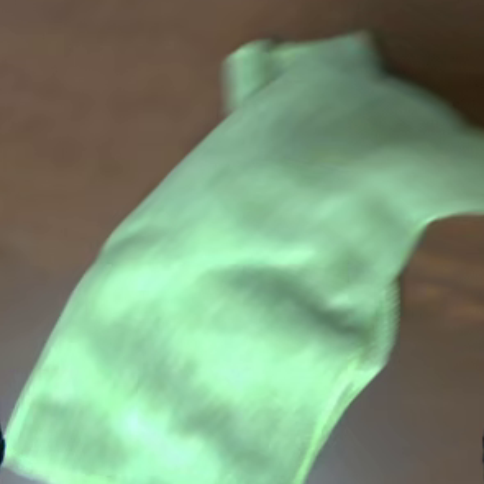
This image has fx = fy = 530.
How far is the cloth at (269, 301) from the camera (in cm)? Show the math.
True span ≈ 14.9 cm
Endpoints: (134, 211), (376, 372)
Apparent span = √((376 − 134)² + (372 − 211)²) = 291 px
Distance = focal length × true span / apparent span = 530 × 14.9 / 291 = 27.1 cm
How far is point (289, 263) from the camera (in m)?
0.256
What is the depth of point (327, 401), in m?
0.255
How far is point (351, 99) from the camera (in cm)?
26.1
